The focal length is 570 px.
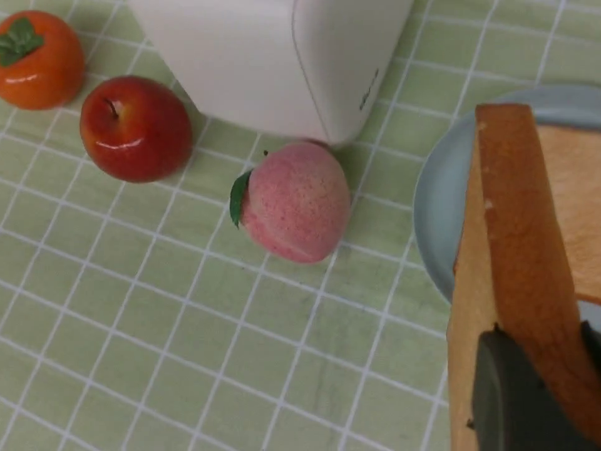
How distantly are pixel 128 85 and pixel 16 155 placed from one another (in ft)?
0.563

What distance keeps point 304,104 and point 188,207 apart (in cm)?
14.9

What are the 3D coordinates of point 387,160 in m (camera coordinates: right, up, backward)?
(0.065, 0.049, -0.424)

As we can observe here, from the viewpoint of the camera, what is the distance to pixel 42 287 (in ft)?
1.539

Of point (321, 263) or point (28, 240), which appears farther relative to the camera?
point (28, 240)

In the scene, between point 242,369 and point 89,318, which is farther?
point 89,318

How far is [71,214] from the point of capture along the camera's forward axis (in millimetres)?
486

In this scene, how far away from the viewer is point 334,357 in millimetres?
382

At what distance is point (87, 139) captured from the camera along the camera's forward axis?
424 mm

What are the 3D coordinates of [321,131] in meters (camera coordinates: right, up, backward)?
(0.014, 0.063, -0.382)

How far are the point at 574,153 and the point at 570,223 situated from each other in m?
0.048

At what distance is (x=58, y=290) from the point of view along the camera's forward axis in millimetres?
464

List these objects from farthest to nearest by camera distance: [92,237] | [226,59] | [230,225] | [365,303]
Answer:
[92,237] → [230,225] → [365,303] → [226,59]

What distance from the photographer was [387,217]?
40.7 cm

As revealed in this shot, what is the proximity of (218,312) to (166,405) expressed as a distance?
0.074 meters

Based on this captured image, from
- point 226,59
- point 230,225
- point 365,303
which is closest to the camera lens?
point 226,59

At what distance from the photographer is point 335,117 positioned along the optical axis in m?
0.369

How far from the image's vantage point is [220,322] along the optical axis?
0.415 meters

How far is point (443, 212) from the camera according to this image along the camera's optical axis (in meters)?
0.392

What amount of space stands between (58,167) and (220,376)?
0.246m

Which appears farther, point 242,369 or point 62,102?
point 62,102

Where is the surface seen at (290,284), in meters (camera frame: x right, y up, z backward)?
(-0.007, -0.043, -0.410)

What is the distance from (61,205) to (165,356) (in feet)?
0.563
